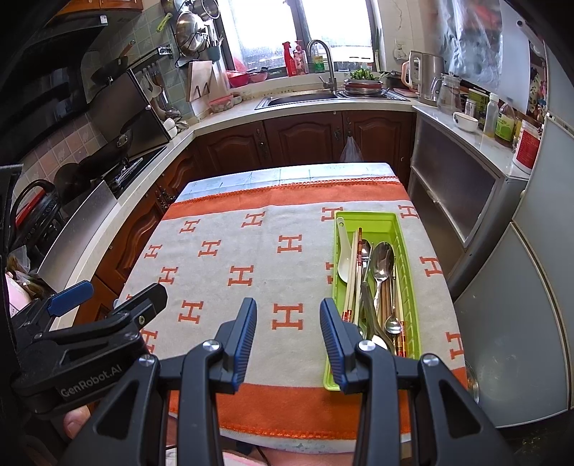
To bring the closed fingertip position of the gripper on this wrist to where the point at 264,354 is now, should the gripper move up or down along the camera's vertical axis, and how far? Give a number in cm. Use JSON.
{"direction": "down", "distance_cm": 11.7}

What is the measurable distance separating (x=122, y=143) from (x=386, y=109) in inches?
44.52

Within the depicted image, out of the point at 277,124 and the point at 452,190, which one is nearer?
the point at 452,190

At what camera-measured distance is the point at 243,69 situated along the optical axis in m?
1.174

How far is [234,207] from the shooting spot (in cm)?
53.4

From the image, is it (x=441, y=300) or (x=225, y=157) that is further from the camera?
(x=225, y=157)

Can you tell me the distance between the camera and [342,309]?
0.312m

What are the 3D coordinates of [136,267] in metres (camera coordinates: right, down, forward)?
(-0.376, 0.050, 0.452)

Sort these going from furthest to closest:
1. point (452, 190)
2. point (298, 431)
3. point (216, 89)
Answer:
point (216, 89) → point (452, 190) → point (298, 431)

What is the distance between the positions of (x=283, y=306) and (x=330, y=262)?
113 mm

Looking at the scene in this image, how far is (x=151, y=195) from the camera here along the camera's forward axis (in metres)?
0.646

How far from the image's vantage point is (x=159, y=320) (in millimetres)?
344

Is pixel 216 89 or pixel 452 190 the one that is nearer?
pixel 452 190

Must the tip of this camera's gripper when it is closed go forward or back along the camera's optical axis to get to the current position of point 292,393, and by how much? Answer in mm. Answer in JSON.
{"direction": "forward", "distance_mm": 112}

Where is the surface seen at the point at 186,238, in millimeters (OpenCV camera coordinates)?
(-242, -20, 487)

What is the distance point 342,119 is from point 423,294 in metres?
0.872

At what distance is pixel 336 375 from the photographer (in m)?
0.077

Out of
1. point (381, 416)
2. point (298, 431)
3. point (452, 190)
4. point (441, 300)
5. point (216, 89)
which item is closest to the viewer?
point (381, 416)

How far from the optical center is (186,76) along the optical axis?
0.803 metres

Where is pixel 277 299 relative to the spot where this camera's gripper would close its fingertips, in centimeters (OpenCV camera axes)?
(-1.8, 4.7, 21.5)

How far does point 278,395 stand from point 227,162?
3.477 feet

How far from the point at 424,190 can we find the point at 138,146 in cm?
146.0

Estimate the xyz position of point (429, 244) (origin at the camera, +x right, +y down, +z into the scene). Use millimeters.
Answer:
(276, -5, 364)

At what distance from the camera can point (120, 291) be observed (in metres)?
0.486

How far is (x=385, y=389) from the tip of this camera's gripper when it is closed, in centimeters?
8.0

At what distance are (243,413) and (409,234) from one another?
1.379ft

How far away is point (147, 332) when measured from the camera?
33.0cm
